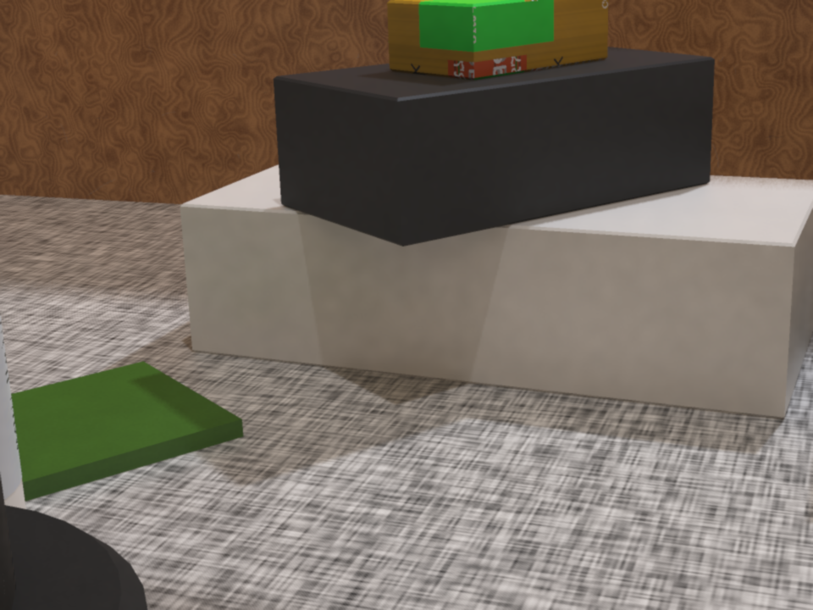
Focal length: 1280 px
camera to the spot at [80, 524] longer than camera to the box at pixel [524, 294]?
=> No.
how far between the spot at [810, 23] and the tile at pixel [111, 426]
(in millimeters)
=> 338 millimetres.
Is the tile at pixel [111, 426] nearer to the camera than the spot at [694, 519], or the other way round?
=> The spot at [694, 519].
